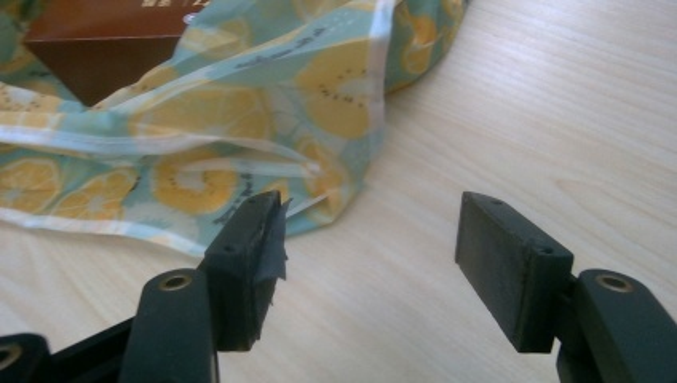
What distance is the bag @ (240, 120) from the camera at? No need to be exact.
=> 6 in.
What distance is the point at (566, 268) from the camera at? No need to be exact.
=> 3 in.
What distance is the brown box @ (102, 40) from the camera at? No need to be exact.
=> 7 in.
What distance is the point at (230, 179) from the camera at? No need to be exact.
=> 7 in.
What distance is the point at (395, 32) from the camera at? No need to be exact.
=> 7 in.
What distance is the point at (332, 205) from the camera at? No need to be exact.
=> 7 in.
